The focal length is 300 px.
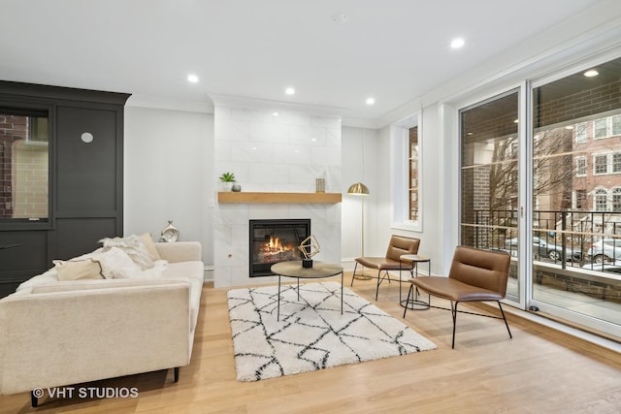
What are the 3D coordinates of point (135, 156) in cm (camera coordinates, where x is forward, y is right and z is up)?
(429, -246, 71)

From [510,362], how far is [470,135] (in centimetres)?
263

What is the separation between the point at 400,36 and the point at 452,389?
9.16 ft

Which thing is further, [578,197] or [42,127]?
[42,127]

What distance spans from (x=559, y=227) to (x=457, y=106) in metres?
1.89

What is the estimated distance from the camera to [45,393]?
6.12 ft

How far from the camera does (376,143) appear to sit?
5539 millimetres

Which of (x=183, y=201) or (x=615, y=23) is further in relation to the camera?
(x=183, y=201)

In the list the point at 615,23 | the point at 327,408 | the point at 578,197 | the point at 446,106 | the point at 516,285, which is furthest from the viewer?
the point at 446,106

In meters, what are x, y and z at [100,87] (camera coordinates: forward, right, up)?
(3.91, -2.69, 1.53)

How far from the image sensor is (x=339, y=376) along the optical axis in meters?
2.05

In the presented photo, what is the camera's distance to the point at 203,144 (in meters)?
4.56

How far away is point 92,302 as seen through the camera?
1.74 m

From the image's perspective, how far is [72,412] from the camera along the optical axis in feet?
5.57

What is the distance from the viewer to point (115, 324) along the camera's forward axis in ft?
5.84

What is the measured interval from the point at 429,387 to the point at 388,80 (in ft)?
10.7

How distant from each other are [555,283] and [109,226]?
5.17m

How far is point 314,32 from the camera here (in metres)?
2.66

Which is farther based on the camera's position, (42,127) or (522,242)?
(42,127)

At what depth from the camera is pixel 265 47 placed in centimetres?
293

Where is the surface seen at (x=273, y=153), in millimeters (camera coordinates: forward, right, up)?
(4562, -559, 799)

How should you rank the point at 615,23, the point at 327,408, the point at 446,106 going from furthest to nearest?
the point at 446,106 → the point at 615,23 → the point at 327,408

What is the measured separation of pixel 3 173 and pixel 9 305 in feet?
10.7
